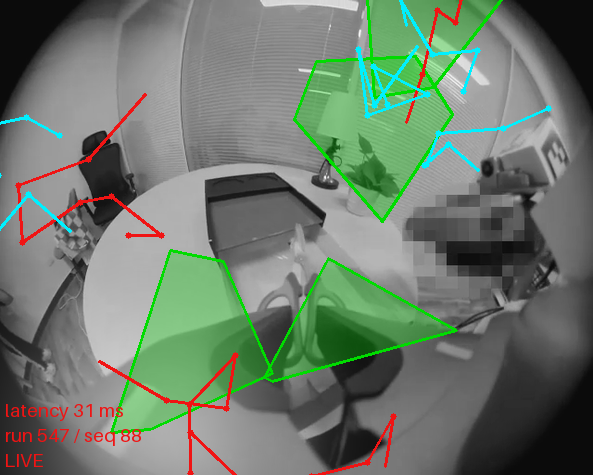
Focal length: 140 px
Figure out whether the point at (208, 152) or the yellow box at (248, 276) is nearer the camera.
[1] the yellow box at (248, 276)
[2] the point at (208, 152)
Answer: 1
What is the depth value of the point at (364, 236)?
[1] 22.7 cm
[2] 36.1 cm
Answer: 2
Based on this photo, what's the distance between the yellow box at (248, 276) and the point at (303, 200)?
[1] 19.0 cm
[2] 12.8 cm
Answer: 1
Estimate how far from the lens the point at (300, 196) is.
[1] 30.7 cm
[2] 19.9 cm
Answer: 1
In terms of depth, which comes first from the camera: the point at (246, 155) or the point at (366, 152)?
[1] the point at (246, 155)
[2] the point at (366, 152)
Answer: 2
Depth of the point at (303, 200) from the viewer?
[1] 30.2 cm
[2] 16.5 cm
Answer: 1
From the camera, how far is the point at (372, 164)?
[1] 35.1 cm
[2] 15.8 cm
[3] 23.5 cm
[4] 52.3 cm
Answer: 1
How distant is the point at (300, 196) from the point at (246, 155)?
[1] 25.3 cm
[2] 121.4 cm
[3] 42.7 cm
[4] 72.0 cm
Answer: 4
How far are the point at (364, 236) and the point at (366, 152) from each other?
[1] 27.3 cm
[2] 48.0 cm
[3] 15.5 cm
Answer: 1
